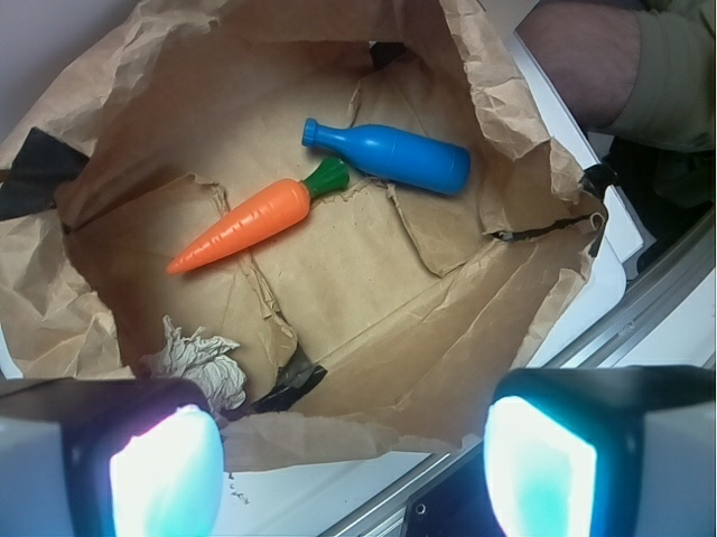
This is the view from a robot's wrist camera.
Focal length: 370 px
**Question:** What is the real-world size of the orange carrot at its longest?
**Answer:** 12.2 centimetres.

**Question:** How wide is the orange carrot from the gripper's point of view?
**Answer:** 2.6 centimetres.

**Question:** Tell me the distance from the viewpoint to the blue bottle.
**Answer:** 23.4 centimetres.

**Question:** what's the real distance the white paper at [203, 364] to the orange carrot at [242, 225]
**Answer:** 8.3 centimetres.

